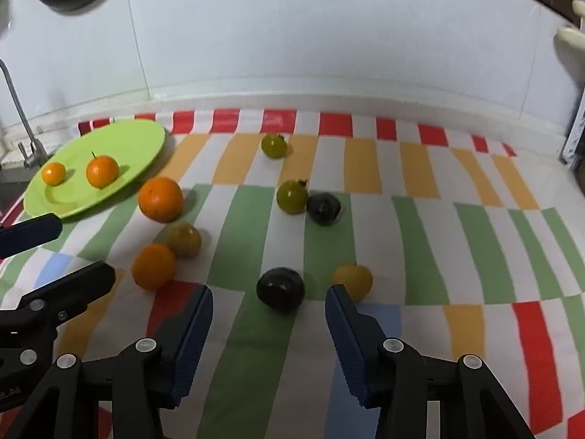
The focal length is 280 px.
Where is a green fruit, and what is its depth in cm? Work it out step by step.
Location: (291, 194)
Opposite edges: (292, 180), (292, 214)
Size in pixels = 214 - 180 = 34 px
Actual size ≈ 2.8 cm
Depth = focal length * actual size / size in pixels = 280 * 2.8 / 34 = 23.1 cm
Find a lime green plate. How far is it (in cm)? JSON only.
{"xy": [133, 142], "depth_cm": 35.0}
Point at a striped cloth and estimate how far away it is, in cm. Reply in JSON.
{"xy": [477, 264], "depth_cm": 18.3}
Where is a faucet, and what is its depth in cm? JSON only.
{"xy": [36, 159], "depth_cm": 36.5}
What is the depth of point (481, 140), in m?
0.306
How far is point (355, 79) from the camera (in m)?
0.327
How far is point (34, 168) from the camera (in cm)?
40.0
